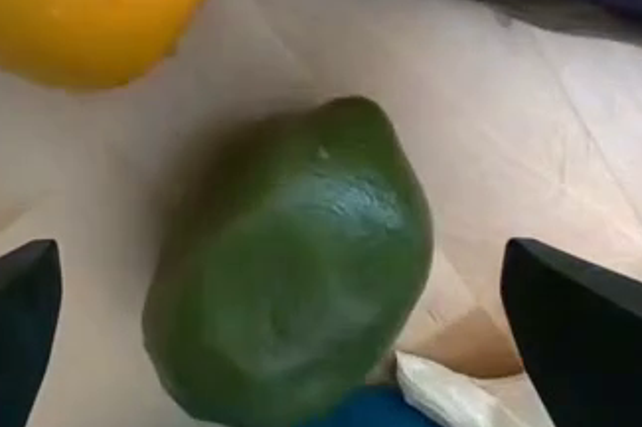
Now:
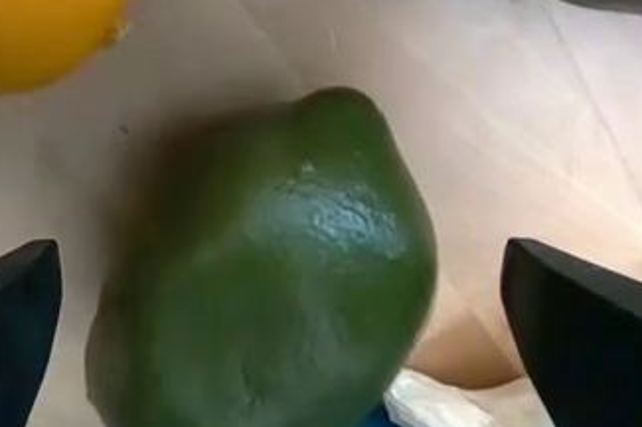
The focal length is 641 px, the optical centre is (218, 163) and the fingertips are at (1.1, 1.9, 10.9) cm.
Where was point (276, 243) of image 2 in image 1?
[297, 213]
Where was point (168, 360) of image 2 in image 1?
[209, 309]
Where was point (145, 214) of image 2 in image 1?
[192, 201]
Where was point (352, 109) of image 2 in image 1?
[361, 111]
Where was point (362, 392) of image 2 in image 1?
[369, 339]
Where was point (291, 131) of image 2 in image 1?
[311, 128]
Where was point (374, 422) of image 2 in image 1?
[387, 400]
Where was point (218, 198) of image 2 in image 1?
[253, 174]
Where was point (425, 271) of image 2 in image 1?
[423, 244]
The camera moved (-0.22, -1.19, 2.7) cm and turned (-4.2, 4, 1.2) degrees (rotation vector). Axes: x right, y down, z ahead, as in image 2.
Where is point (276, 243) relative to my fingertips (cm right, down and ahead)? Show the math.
Match in image 1: (297, 213)
Lens distortion: small
Corrected for the turn = (297, 213) rotated by (4.2, -4, -1.2) degrees = (252, 165)
Disparity in y = 165 − 243 = -78 px
Pixels from centre = 165 − 163 = 2 px
Depth = (focal length × move down − pixels from centre × move ahead) / disparity = (641 × (-1.19) − 2 × 2.7) / (-78) = (-762.79 − 5.4) / (-78) = -768.19 / (-78) = 9.8 cm
Right of the camera = (x − centre x) × depth / focal length = (276 − 218) × 9.8 / 641 = 0.9 cm
Down from the camera = (y − centre y) × depth / focal length = (243 − 163) × 9.8 / 641 = 1.2 cm
Offset = (right, down, depth) − fingertips = (0.9, 1.2, 9.8) − (1.1, 1.9, 10.9) = (-0.2, -0.7, -1.1) cm
Between the fingers? yes
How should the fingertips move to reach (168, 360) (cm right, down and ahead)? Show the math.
Match in image 1: (209, 309)
Lens distortion: small
Corrected for the turn = (209, 309) rotated by (4.2, -4, -1.2) degrees = (167, 261)
Disparity in y = 261 − 360 = -99 px
Pixels from centre = 261 − 163 = 98 px
Depth = (focal length × move down − pixels from centre × move ahead) / disparity = (641 × (-1.19) − 98 × 2.7) / (-99) = (-762.79 − 264.6) / (-99) = -1027.39 / (-99) = 10.4 cm
Right of the camera = (x − centre x) × depth / focal length = (168 − 218) × 10.4 / 641 = -0.8 cm
Down from the camera = (y − centre y) × depth / focal length = (360 − 163) × 10.4 / 641 = 3.2 cm
Offset = (right, down, depth) − fingertips = (-0.8, 3.2, 10.4) − (1.1, 1.9, 10.9) = (-1.9, 1.3, -0.5) cm
Between the fingers? maybe
